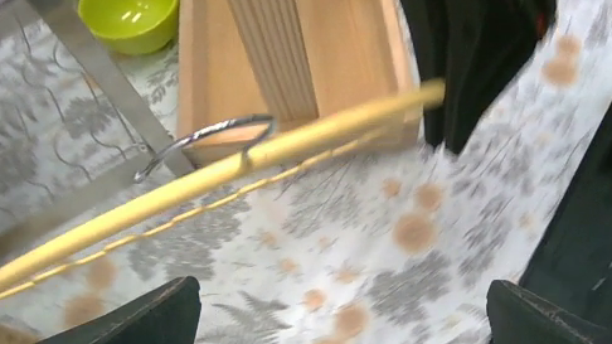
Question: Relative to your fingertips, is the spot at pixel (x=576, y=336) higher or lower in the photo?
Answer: lower

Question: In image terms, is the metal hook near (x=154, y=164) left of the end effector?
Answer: yep

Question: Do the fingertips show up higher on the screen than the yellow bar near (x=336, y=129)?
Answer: nope

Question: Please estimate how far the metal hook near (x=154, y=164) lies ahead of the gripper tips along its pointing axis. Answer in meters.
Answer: 0.243 meters

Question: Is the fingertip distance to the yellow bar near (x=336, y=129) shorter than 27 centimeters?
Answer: yep

